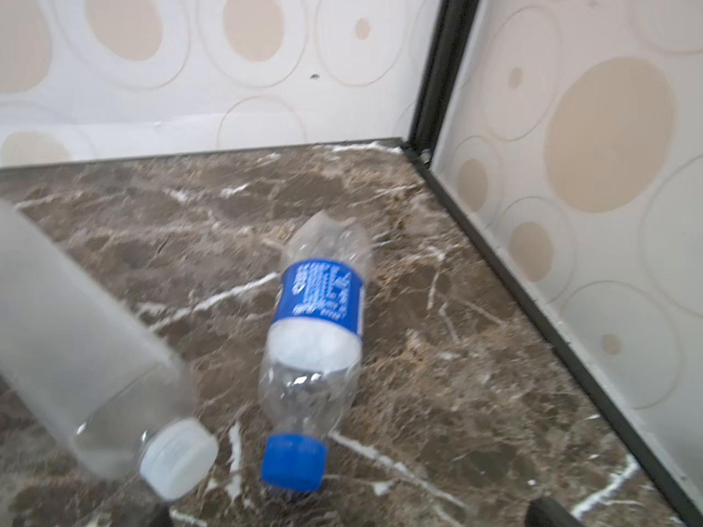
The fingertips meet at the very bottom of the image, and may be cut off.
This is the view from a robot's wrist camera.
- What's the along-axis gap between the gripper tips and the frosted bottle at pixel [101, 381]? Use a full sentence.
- Along the tool axis, the frosted bottle at pixel [101, 381] sits beyond the tool tip by 7.3 cm.
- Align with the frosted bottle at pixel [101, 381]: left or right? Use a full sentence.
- The lateral correction needed for the frosted bottle at pixel [101, 381] is to the left.
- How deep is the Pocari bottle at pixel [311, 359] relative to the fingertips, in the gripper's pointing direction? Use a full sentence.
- Ignoring sideways offset, the Pocari bottle at pixel [311, 359] is ahead of the fingertips along the approach axis by 10.0 cm.
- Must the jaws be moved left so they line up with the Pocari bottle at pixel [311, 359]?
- yes
